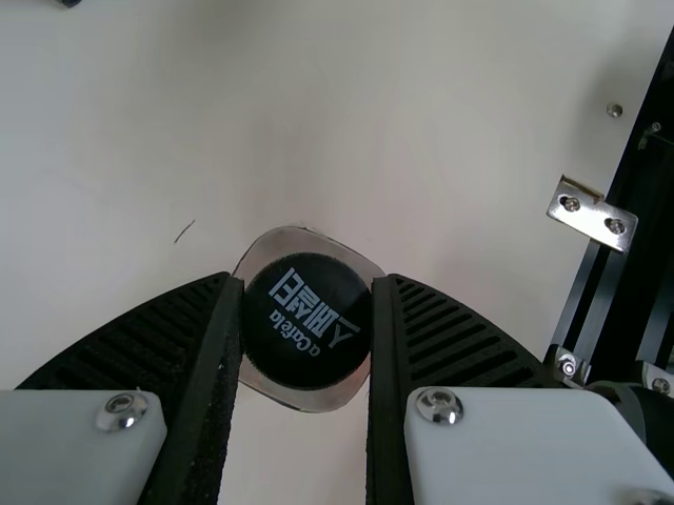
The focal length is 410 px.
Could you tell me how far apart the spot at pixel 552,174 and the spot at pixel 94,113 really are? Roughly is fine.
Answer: About 37cm.
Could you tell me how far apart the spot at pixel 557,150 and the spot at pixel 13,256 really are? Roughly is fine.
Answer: About 43cm.
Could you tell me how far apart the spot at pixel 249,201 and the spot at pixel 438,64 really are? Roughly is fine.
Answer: About 20cm.
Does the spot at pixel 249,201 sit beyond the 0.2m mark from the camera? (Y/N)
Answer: Y.
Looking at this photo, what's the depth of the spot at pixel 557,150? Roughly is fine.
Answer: About 34cm.
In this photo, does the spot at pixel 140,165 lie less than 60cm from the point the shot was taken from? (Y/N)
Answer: Y.
